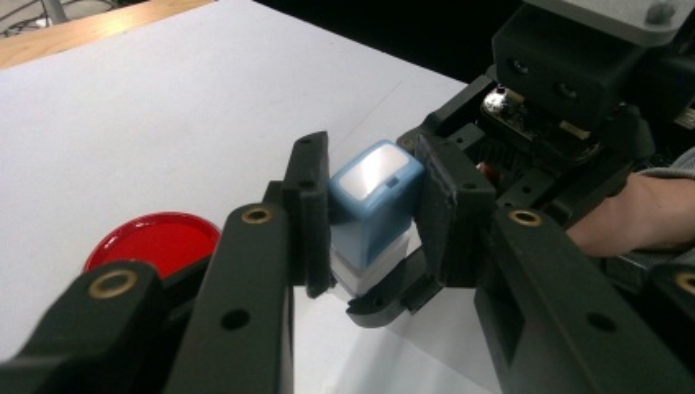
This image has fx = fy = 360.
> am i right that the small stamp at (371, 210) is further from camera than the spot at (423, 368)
No
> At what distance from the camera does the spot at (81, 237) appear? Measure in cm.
Around 22.4 centimetres.
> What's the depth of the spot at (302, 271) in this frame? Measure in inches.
Its depth is about 3.4 inches.
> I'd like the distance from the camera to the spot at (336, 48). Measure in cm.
The depth is 47.0 centimetres.
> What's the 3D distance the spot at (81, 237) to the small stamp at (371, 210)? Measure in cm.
Roughly 22.0 centimetres.
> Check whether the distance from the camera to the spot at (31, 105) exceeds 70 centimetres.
No
